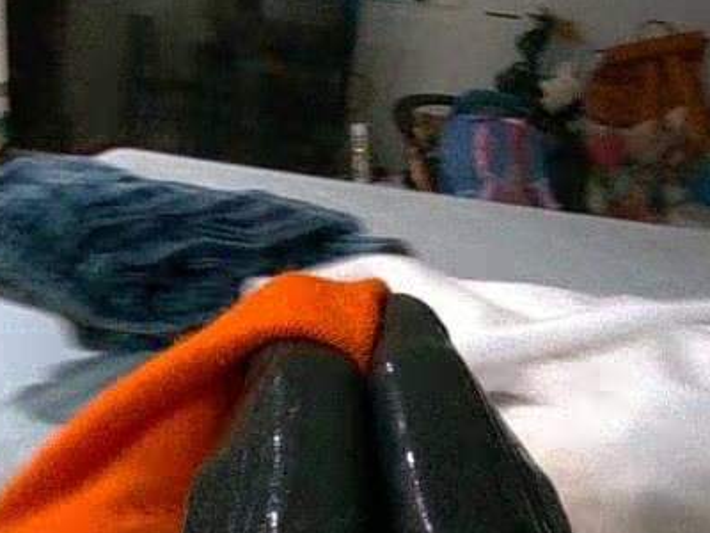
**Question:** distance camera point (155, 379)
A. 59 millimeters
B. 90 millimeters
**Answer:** B

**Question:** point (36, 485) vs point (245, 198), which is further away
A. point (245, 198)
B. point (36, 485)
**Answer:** A

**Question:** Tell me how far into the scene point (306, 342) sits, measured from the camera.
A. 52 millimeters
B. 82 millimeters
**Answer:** B

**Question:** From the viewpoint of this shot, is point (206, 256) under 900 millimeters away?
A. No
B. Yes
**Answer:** B

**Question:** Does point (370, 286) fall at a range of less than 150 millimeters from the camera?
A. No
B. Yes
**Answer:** B

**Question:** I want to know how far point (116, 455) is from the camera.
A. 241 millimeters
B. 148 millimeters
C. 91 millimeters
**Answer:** C

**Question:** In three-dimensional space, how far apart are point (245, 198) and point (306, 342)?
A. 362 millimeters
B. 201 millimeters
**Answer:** A

